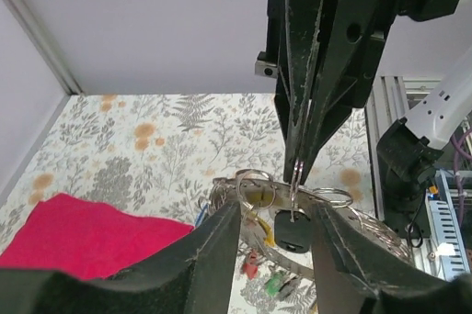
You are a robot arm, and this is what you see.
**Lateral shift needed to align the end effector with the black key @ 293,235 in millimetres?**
10 mm to the right.

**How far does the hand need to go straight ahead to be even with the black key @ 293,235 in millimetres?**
11 mm.

